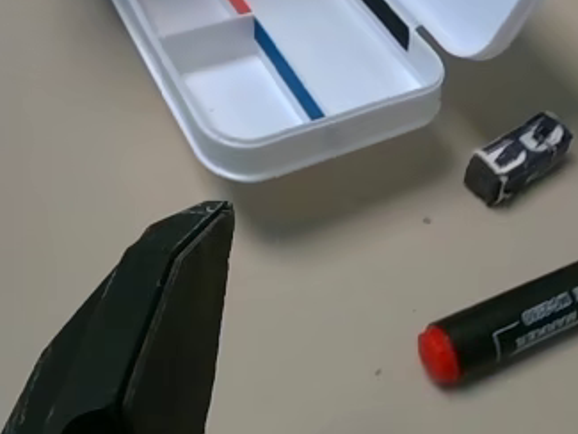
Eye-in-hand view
How far is pixel (347, 257) from me, looking through this camera? -> 24 centimeters
What distance is pixel (513, 331) from the camera at? -> 20 centimeters
What's the range from the camera to pixel (276, 146)? -> 22 centimeters
Kindly provide the distance between pixel (276, 146) and pixel (347, 257). -> 5 centimeters
how far away is pixel (532, 146) from the camera in this shot -> 25 centimeters
Estimate the distance from the camera to pixel (505, 409). -> 20 centimeters
What is the depth value of pixel (184, 402)? -> 10 centimeters
Depth of pixel (105, 36) from the viewer? -> 31 centimeters
